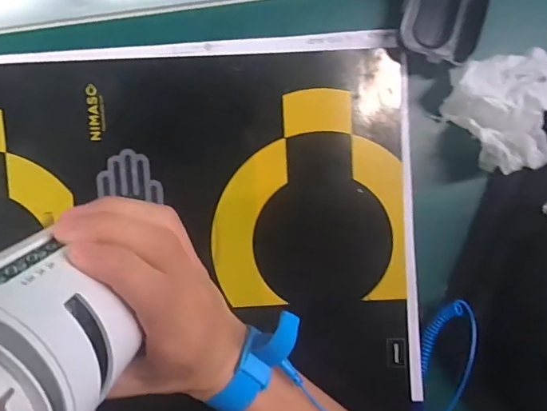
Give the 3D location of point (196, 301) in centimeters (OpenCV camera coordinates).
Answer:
(-3.8, 4.6, 21.3)

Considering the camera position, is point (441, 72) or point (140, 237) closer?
point (140, 237)

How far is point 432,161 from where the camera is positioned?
0.31m

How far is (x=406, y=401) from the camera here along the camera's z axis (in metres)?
0.32

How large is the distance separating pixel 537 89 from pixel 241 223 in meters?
0.20

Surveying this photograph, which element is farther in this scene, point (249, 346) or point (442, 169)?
point (442, 169)

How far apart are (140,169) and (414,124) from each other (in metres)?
0.19

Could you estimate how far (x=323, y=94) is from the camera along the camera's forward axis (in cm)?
29.2

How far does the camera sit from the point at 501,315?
0.994ft

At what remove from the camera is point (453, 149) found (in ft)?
1.01

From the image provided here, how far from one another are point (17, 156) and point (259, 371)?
0.21 meters

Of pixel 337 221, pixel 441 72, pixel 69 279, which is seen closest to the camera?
pixel 69 279

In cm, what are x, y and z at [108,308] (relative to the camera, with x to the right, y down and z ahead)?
(-6.8, 4.2, 17.8)

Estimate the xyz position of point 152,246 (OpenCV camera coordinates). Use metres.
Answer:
(-0.053, 0.018, 0.189)

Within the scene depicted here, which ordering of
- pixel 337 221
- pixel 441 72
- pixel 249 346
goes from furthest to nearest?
1. pixel 337 221
2. pixel 441 72
3. pixel 249 346

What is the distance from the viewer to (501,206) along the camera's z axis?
0.30 meters

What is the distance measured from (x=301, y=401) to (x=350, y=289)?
0.10 m

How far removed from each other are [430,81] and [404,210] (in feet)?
0.29

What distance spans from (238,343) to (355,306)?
11.0cm

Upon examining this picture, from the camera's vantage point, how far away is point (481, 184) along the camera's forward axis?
31.0cm

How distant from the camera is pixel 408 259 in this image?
1.008 ft

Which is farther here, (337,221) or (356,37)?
(337,221)

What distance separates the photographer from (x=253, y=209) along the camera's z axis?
302mm
